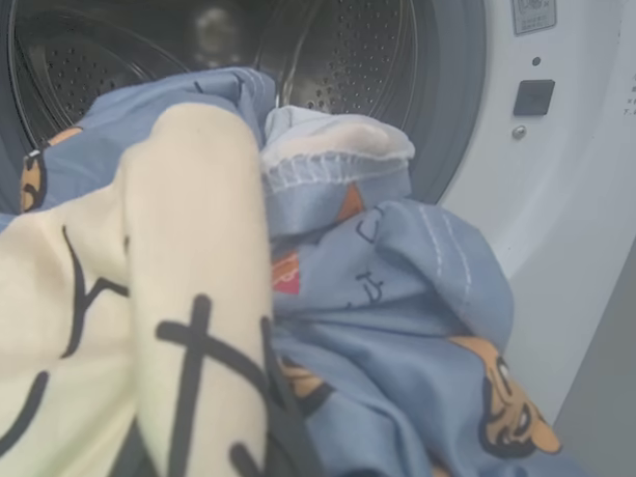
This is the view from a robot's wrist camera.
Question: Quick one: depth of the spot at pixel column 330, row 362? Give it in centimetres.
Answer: I'd estimate 9.4 centimetres.

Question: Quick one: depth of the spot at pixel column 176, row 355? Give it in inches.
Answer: 2.7 inches or so.

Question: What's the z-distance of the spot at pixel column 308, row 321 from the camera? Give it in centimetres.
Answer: 9.8 centimetres or so.

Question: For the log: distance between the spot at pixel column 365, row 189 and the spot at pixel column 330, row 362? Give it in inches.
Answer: Approximately 1.6 inches.

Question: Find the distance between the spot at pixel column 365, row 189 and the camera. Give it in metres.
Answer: Maybe 0.114 metres.

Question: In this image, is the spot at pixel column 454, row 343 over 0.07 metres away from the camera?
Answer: Yep.

